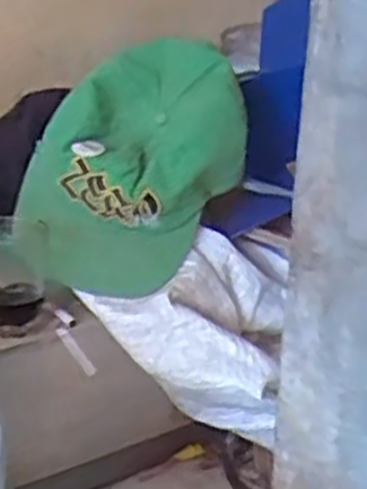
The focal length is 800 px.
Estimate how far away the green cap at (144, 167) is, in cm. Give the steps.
Edges: (215, 45), (53, 280)
Actual size: about 27.9 cm
Size in pixels = sqrt((215 - 53)^2 + (280 - 45)^2) = 285 px
Depth = focal length * actual size / size in pixels = 800 * 27.9 / 285 = 78.3 cm
